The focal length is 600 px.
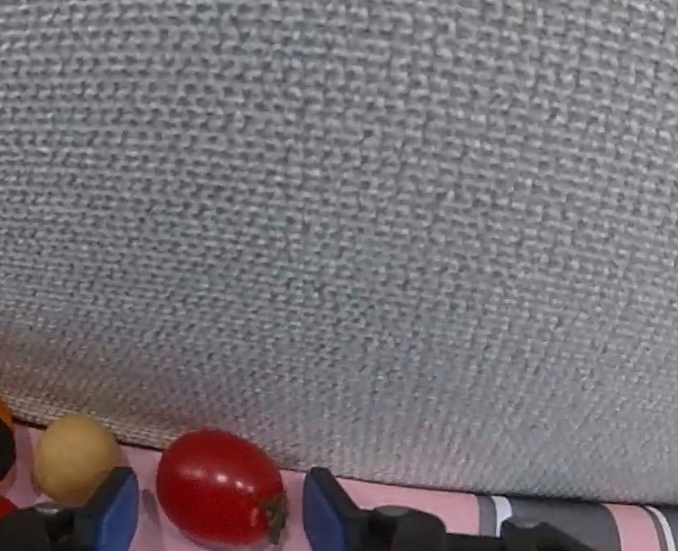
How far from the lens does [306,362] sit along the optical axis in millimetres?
146

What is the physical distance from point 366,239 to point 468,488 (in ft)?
0.303

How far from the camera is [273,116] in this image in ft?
0.356

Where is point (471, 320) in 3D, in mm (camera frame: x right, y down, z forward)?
(30, 9, 133)

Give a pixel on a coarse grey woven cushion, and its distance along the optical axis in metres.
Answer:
[231,116], 0.109 metres

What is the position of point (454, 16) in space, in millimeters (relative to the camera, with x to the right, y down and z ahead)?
(21, -44, 95)

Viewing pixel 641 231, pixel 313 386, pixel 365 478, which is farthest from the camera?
pixel 365 478

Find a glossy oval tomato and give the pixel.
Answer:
[219, 490]

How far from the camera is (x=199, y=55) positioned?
102 millimetres

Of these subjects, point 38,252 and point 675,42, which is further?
point 38,252

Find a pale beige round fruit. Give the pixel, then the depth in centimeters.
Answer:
(74, 455), 14.3 centimeters

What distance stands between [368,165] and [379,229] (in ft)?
0.047

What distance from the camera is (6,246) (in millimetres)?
131

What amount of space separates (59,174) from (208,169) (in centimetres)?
3.4

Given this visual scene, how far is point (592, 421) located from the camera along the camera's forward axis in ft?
0.494

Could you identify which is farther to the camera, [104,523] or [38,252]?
[38,252]

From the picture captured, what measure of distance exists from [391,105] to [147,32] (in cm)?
4.6

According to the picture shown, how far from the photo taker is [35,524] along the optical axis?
0.260ft

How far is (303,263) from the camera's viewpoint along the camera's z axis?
12.8 cm

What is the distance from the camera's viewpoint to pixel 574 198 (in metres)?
0.113
